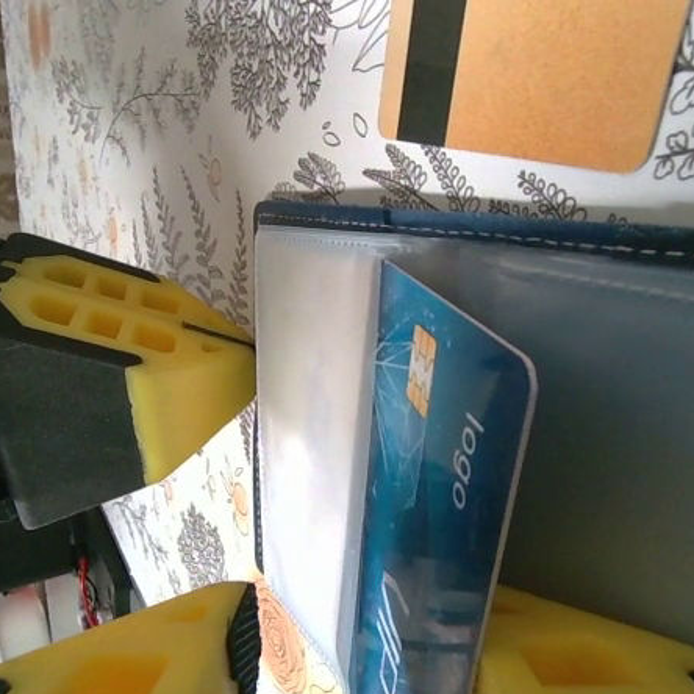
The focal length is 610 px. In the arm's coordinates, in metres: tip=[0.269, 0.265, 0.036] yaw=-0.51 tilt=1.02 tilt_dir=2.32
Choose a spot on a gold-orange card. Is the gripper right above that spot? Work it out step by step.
Gold-orange card: pixel (558, 82)
Where the gripper would land: (373, 597)
Gap right in the picture ≈ 0.015 m
Gap up in the picture ≈ 0.075 m
Picture right, in the arm's axes = (cos(yaw), sin(yaw)) = (cos(-0.51), sin(-0.51)) = (0.873, -0.488)
Picture up, in the arm's axes = (-sin(yaw), cos(yaw)) = (0.488, 0.873)
Move = gap right × picture right + gap up × picture up = 0.015 × (0.873, -0.488) + 0.075 × (0.488, 0.873) = (0.050, 0.058) m
Target = tip + move = (0.269, 0.265) + (0.050, 0.058) = (0.319, 0.323) m
Length of the move = √(0.050² + 0.058²) = 0.077 m
Lined up (within 0.02 m)? 0.077 ≥ 0.02, so no
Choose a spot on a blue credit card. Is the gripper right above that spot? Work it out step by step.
Blue credit card: pixel (454, 394)
Where the gripper would land: (373, 597)
Gap right in the picture ≈ 0.016 m
Gap up in the picture ≈ 0.035 m
Picture right, in the arm's axes = (cos(yaw), sin(yaw)) = (cos(-0.51), sin(-0.51)) = (0.873, -0.488)
Picture up, in the arm's axes = (-sin(yaw), cos(yaw)) = (0.488, 0.873)
Move = gap right × picture right + gap up × picture up = 0.016 × (0.873, -0.488) + 0.035 × (0.488, 0.873) = (0.031, 0.023) m
Target = tip + move = (0.269, 0.265) + (0.031, 0.023) = (0.300, 0.288) m
Length of the move = √(0.031² + 0.023²) = 0.039 m
Lined up (within 0.02 m)? 0.039 ≥ 0.02, so no
